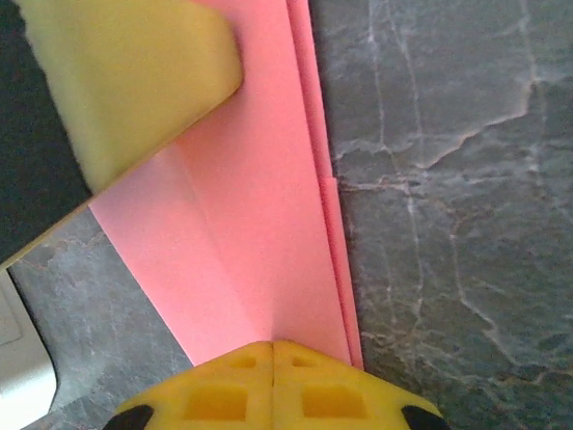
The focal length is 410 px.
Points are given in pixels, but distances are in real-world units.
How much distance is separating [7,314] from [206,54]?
0.606 ft

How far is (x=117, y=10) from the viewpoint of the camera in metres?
0.062

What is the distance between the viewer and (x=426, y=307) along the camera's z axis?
0.231 ft

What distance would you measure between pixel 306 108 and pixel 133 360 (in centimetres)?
11.1

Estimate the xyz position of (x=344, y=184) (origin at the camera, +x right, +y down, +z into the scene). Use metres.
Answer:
(0.011, -0.006, 0.076)

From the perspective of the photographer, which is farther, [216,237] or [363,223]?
[216,237]

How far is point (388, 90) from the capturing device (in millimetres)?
67

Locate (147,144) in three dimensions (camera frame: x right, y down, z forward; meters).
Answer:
(-0.023, -0.012, 0.066)

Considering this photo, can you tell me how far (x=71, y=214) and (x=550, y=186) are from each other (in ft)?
0.232

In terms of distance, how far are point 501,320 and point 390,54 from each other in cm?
4.6

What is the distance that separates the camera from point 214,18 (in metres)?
0.075

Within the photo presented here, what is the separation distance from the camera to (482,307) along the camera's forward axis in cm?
6.5

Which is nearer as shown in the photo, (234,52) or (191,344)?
(234,52)

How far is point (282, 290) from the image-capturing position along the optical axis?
0.293 feet

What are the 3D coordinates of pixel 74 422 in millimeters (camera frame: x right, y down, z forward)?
(-100, 98, 189)

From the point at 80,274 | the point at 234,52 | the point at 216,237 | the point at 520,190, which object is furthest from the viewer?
the point at 80,274

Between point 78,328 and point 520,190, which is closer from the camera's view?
point 520,190

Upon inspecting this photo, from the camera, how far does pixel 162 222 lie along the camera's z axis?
0.114 meters

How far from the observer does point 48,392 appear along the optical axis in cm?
19.1

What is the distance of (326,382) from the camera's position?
0.072 meters

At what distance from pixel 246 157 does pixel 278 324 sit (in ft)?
0.125

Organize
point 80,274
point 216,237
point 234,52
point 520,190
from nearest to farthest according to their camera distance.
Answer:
point 520,190, point 234,52, point 216,237, point 80,274
